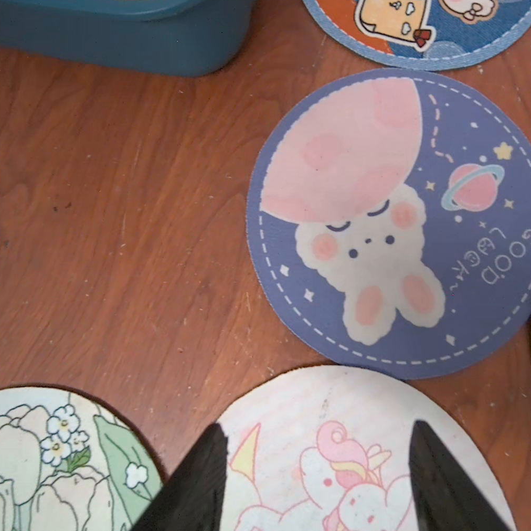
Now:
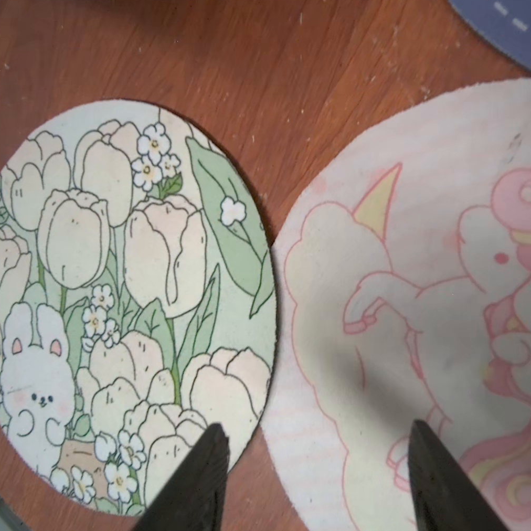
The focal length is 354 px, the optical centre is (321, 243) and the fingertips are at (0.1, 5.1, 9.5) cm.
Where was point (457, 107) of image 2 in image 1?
[290, 382]
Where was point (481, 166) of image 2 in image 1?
[308, 421]
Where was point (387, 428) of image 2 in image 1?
out of view
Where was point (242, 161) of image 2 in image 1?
[143, 429]
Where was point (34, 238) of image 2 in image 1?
out of view
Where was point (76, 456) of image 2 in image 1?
out of view
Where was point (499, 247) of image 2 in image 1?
[325, 475]
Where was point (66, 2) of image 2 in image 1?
out of view
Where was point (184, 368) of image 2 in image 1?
out of view
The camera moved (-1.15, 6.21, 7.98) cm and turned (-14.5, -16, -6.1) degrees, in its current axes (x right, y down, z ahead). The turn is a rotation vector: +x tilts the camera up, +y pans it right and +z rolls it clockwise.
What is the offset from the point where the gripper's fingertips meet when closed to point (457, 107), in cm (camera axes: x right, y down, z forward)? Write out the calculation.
Match in image 1: (290, 382)
Lens distortion: small, but non-square pixels can throw off triangulation
Depth by eye ~ 11.6 cm
Right of the camera ~ 4.5 cm
Down from the camera ~ -4.2 cm
From the fingertips = (right, down, depth) - fingertips = (4.5, -4.2, 11.6) - (0.1, 5.1, 9.5) = (4.4, -9.3, 2.1) cm
Is that point where the fingertips would close? no
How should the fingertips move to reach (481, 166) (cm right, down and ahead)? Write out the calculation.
Match in image 1: (308, 421)
Lens distortion: small, but non-square pixels can throw off triangulation
Depth by eye ~ 11.4 cm
Right of the camera ~ 5.2 cm
Down from the camera ~ -2.3 cm
From the fingertips = (right, down, depth) - fingertips = (5.2, -2.3, 11.4) - (0.1, 5.1, 9.5) = (5.1, -7.4, 1.9) cm
Is that point where the fingertips would close? no
